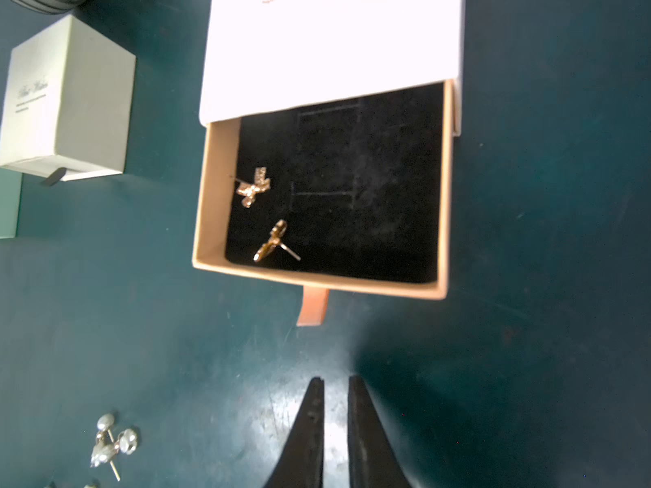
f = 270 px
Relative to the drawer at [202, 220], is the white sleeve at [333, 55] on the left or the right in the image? right
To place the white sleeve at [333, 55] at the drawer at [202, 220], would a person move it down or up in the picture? down
